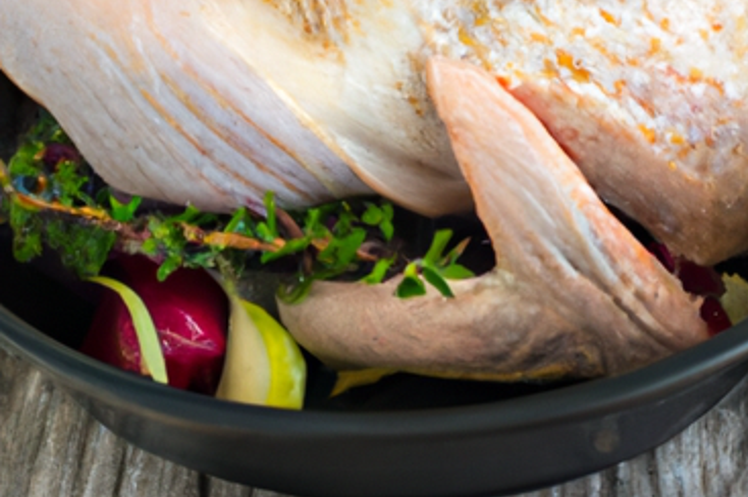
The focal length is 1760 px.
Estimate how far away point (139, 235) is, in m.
0.675
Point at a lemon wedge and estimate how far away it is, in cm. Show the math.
Location: (261, 359)
Edge pixels: (233, 294), (280, 406)
Apparent size = √((280 - 233)² + (406 - 294)²) = 121 px
True size ≈ 4.8 cm
Depth = focal length · true size / apparent size = 1760 · 4.8 / 121 = 69.8 cm
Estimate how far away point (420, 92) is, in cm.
66.7
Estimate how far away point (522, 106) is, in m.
0.642
